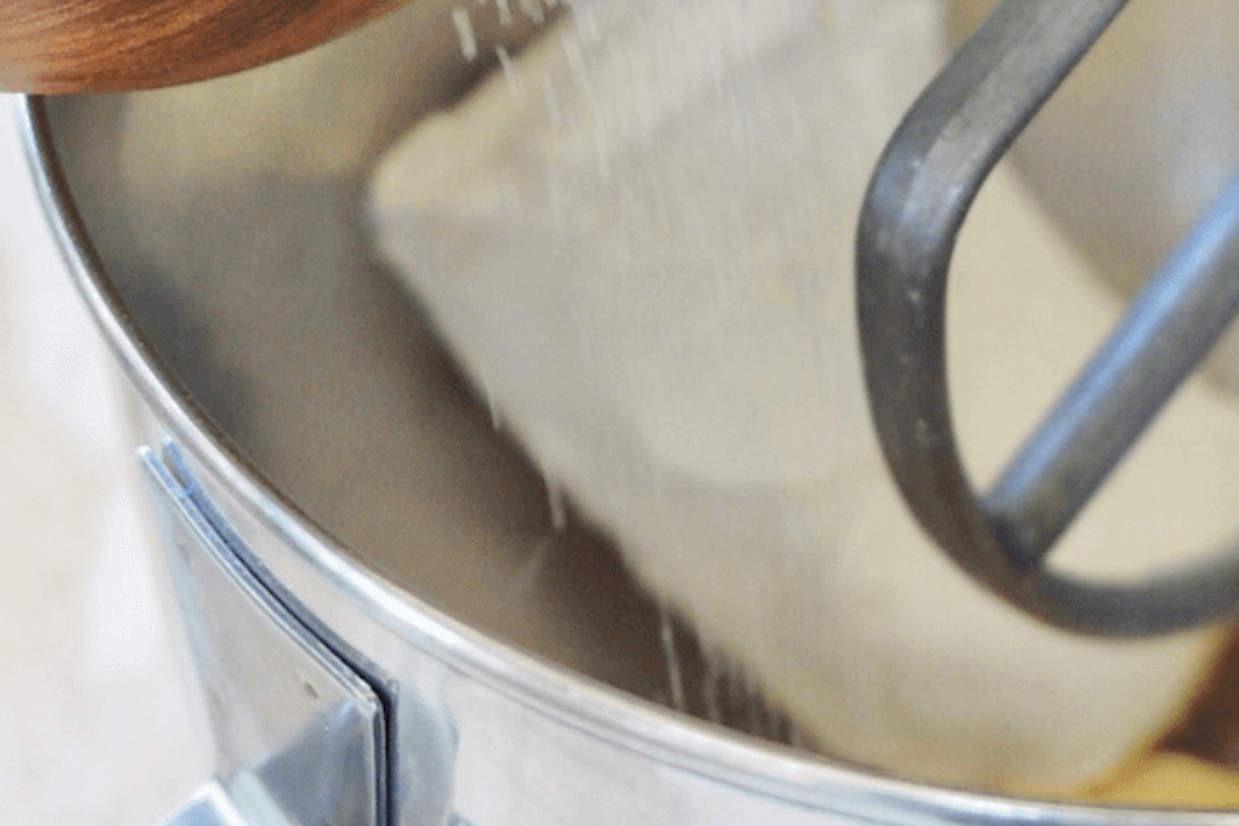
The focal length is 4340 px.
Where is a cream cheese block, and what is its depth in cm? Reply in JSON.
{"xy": [744, 344], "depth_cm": 46.1}
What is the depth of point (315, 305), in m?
0.424
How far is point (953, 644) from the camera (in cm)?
46.8
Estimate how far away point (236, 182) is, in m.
0.413
